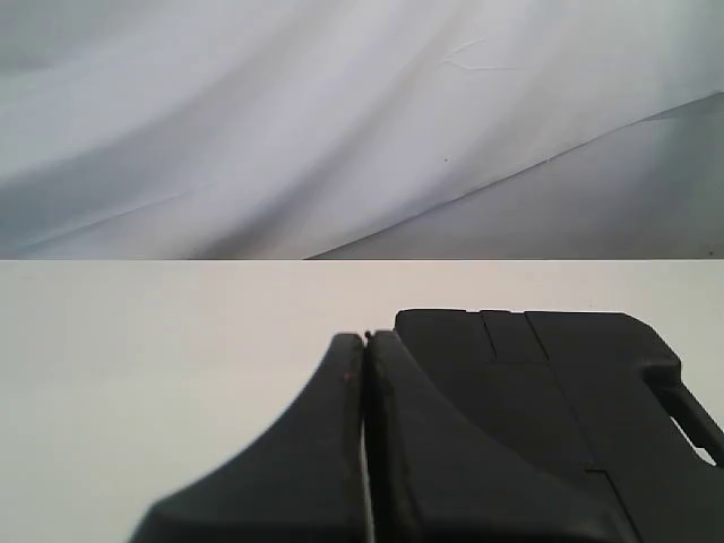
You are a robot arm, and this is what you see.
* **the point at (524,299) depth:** 61 cm
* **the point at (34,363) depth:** 49 cm
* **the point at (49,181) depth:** 90 cm
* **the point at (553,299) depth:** 61 cm
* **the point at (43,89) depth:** 84 cm
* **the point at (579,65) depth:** 83 cm
